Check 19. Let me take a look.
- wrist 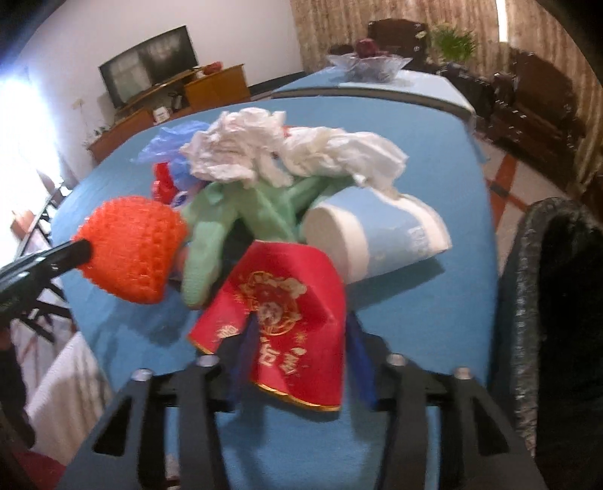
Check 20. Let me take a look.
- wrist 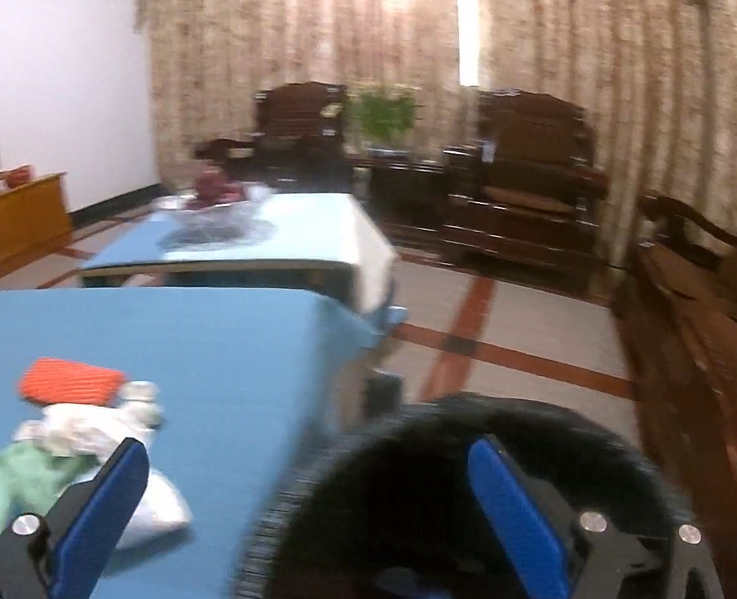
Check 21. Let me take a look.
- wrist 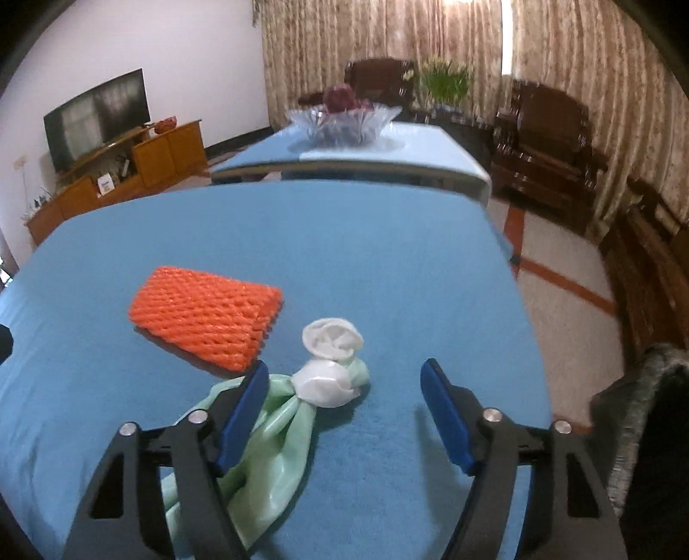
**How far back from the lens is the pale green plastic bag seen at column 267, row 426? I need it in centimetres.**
It's about 10.9 cm away.

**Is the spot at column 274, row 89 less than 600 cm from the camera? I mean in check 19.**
Yes

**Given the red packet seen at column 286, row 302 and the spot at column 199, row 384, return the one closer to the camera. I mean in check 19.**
Pretty sure it's the spot at column 199, row 384.

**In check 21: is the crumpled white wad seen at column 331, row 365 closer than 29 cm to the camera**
Yes

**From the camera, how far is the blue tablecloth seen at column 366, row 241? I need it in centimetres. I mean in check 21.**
24.7 cm or so.

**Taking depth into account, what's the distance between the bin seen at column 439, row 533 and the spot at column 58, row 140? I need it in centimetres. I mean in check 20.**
I'd say 374.1 cm.

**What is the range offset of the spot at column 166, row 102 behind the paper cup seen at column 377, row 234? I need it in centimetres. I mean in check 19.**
Depth difference is 186.3 cm.

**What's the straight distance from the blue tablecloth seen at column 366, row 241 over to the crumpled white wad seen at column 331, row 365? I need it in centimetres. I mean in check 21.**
My estimate is 15.0 cm.

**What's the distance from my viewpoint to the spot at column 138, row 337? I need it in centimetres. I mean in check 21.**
The depth is 17.0 cm.

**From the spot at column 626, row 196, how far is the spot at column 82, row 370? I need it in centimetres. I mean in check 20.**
My estimate is 284.1 cm.

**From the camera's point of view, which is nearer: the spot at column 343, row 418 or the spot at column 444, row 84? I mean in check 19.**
The spot at column 343, row 418.

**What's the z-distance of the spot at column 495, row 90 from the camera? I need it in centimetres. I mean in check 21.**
Looks like 152.1 cm.

